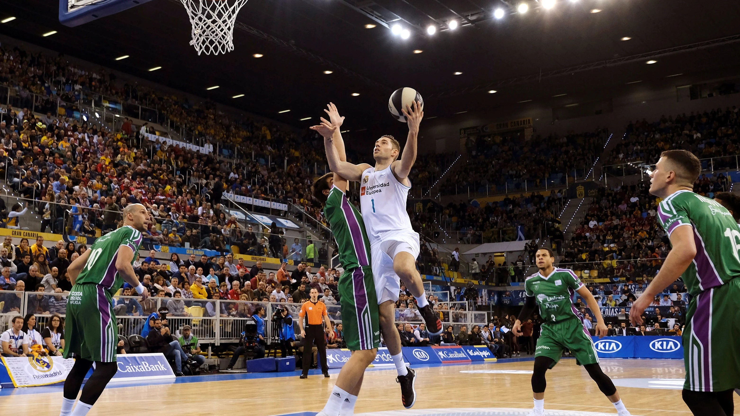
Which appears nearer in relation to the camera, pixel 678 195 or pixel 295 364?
pixel 678 195

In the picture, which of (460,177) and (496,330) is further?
(460,177)

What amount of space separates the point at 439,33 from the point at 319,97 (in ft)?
31.5

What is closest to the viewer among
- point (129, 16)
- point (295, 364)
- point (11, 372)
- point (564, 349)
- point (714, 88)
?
point (564, 349)

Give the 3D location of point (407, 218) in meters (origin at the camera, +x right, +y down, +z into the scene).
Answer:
(0.32, 0.09, 5.92)

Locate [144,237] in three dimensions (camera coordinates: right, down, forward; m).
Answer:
(-6.51, 0.85, 19.47)

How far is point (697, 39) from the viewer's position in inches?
1136

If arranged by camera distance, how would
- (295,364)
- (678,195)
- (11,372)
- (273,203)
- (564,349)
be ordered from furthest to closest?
1. (273,203)
2. (295,364)
3. (11,372)
4. (564,349)
5. (678,195)

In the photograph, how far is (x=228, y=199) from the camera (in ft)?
87.7

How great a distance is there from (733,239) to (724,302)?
0.39m

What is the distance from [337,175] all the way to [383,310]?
134cm

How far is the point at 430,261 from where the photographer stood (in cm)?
2977

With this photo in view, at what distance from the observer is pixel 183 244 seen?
2067 cm

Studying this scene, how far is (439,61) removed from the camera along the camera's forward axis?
30.0m

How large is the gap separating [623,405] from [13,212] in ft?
52.0

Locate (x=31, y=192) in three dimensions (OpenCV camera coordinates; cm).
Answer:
(-929, -42, 1856)

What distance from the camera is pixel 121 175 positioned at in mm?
22875

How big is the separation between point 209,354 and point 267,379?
2979 mm

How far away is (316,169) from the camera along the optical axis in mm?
35344

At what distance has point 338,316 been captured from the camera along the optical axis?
65.6 ft

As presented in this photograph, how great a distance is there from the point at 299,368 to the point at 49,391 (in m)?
7.11

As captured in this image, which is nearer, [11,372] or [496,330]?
[11,372]

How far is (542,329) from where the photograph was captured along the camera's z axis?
774 cm
